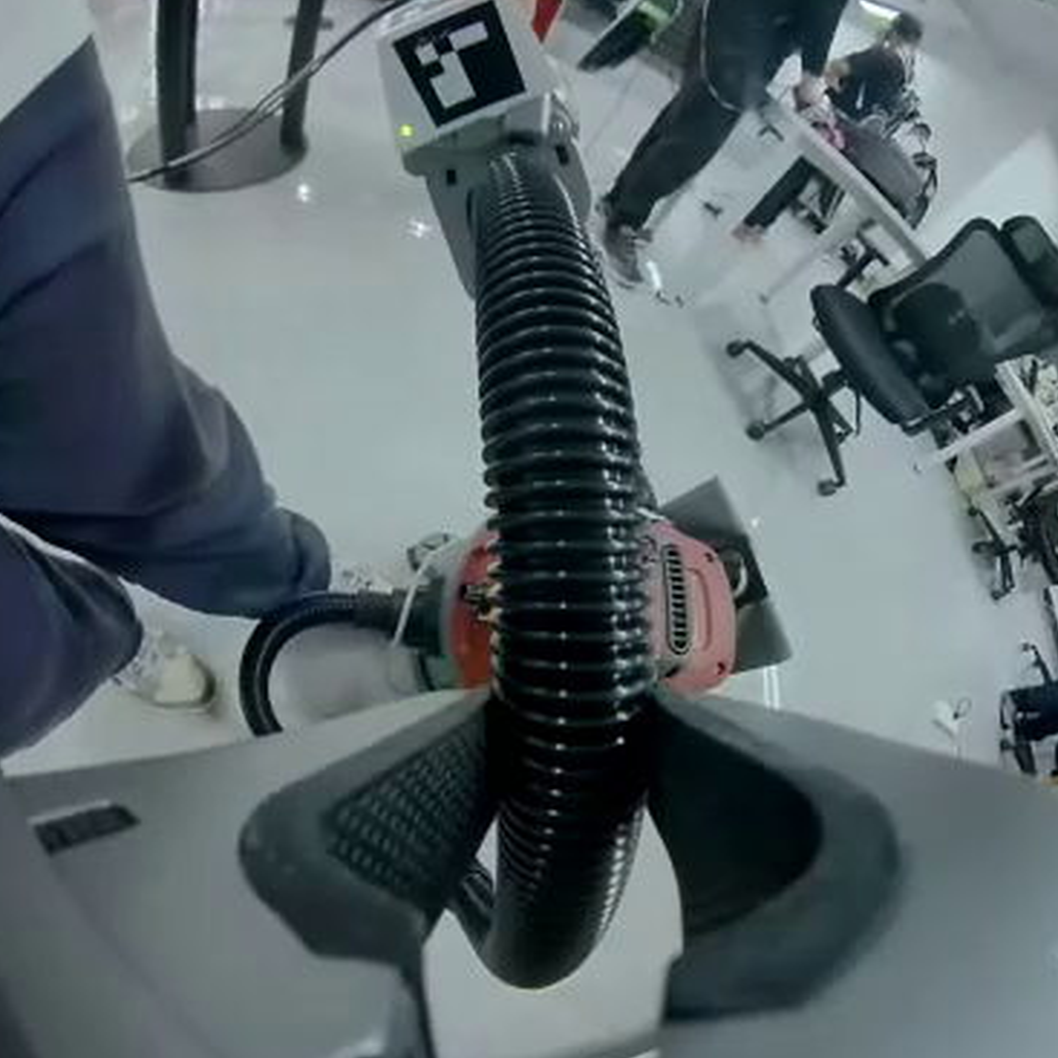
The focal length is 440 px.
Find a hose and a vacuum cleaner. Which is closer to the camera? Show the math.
Hose: at (557, 572), depth: about 9.6 cm
Vacuum cleaner: at (681, 601), depth: about 38.6 cm
Compare the depths: 9.6 < 38.6
Closer: hose
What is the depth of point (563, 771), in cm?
9.2
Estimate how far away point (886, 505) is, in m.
1.743
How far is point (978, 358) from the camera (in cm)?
113.9
